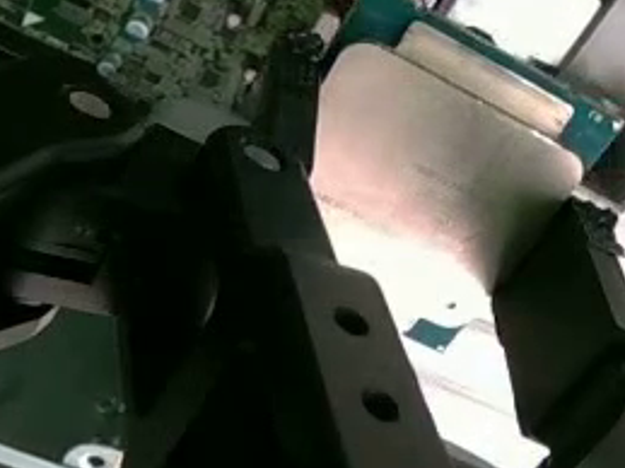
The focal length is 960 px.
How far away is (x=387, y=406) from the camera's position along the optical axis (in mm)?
79

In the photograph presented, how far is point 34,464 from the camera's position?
0.861 feet

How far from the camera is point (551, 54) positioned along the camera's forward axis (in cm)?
37.1

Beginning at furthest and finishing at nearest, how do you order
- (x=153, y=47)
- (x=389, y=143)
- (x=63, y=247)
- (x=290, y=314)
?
1. (x=153, y=47)
2. (x=389, y=143)
3. (x=63, y=247)
4. (x=290, y=314)

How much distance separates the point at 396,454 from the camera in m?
0.074

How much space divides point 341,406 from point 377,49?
72 mm

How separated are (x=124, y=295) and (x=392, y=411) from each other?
0.041m

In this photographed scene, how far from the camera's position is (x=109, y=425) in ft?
0.889

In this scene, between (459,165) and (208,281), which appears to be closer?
(208,281)

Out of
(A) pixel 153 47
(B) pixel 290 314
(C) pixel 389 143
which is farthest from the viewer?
(A) pixel 153 47

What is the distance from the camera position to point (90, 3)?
341 mm

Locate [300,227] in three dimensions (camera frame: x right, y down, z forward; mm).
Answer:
(-1, -1, 100)

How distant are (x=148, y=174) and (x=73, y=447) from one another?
174 millimetres

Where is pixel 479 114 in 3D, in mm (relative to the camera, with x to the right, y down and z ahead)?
(24, -17, 139)

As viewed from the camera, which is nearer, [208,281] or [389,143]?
[208,281]

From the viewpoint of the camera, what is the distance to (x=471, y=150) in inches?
5.61

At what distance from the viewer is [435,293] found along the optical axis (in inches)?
6.17

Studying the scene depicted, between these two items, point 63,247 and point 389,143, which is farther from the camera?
point 389,143

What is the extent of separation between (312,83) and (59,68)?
0.124 feet

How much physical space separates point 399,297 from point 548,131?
3.7 centimetres

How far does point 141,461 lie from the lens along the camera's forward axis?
97 millimetres

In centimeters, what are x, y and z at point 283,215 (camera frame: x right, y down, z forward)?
(-0.3, -0.2, 10.1)

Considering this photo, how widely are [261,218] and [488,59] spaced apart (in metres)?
0.055
